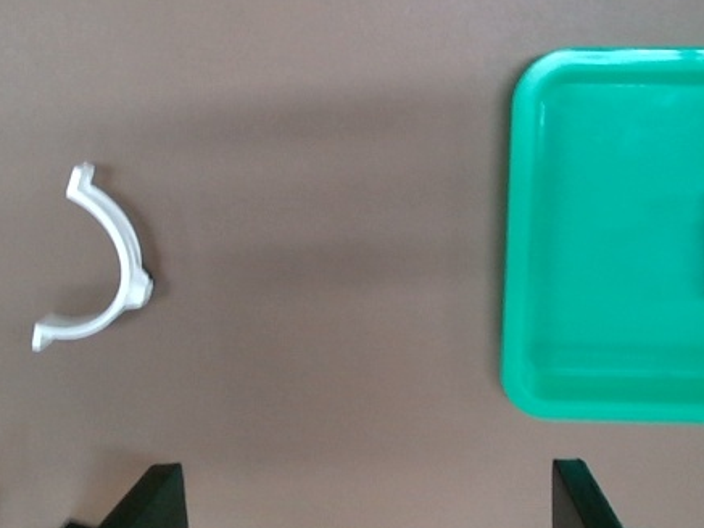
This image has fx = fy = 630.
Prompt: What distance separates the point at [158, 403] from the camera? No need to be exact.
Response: Approx. 53 centimeters.

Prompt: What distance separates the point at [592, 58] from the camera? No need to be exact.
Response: Approx. 38 centimeters.

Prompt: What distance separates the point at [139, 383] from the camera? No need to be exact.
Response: Approx. 53 centimeters.

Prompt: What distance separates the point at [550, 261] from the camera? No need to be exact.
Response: Approx. 44 centimeters.

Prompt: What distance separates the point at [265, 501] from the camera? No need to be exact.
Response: Approx. 55 centimeters.

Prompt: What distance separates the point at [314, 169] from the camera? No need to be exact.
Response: Approx. 45 centimeters.

